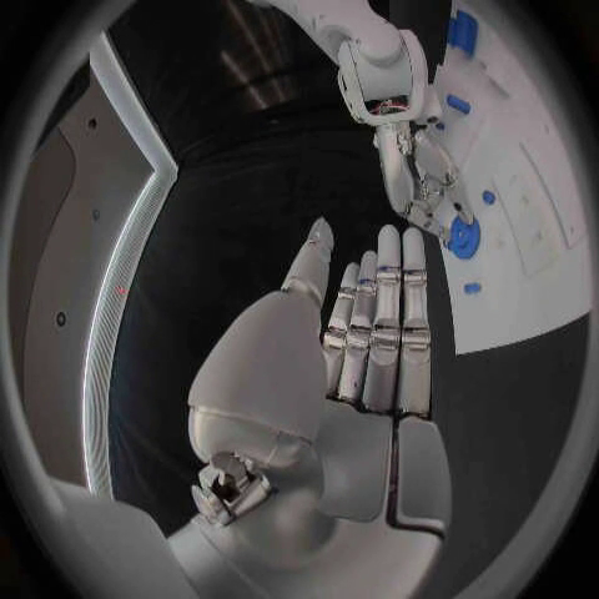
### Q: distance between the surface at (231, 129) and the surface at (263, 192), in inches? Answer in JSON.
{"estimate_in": 26.7}

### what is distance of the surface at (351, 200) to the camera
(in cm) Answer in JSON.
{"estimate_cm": 71.8}

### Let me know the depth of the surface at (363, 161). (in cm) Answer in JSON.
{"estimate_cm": 79.2}

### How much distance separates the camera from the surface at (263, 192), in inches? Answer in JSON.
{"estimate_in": 32.2}

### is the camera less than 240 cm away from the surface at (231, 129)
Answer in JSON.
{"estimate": true}

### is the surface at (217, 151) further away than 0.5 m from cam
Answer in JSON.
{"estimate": true}

